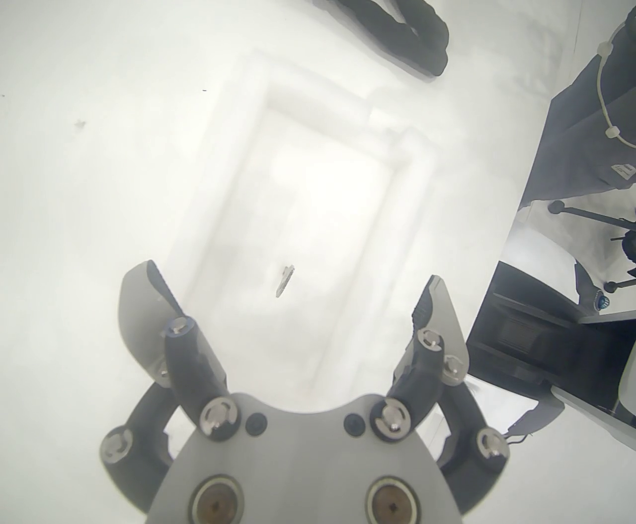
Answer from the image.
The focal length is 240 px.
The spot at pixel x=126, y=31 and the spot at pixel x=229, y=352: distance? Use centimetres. 29.3 centimetres
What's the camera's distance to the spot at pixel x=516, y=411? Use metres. 0.638 metres
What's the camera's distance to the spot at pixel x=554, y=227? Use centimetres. 105.9 centimetres
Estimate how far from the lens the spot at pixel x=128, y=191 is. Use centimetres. 19.0 centimetres
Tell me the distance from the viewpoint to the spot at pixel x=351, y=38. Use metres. 0.215 metres
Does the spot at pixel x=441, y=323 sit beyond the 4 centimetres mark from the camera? yes
